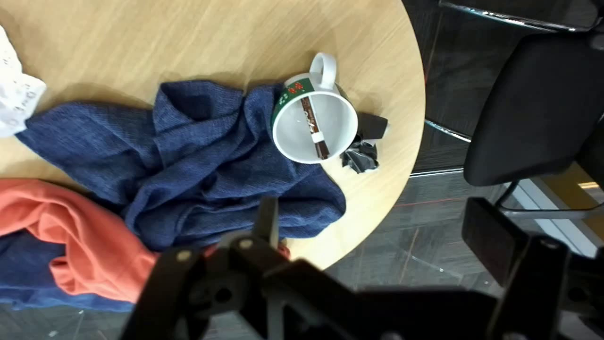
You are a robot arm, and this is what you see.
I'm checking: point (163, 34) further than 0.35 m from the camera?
yep

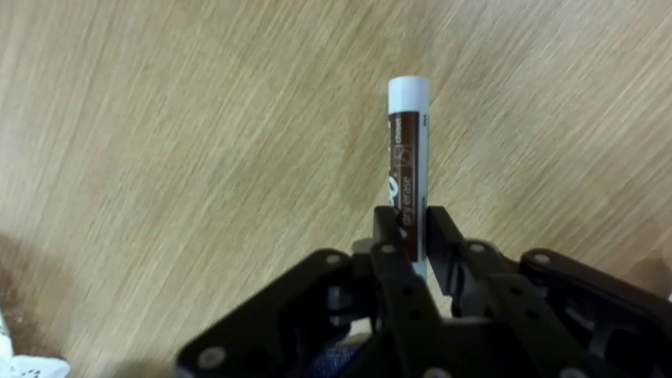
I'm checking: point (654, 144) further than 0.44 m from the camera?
nope

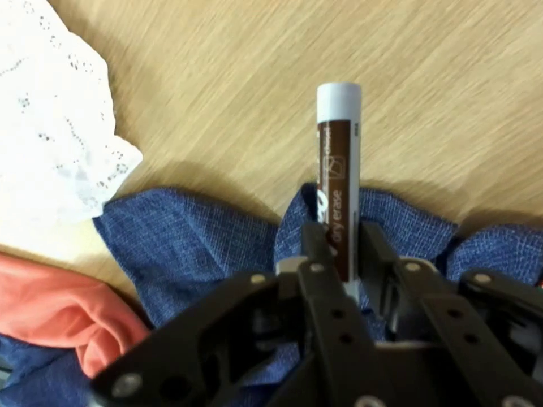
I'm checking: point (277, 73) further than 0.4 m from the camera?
nope

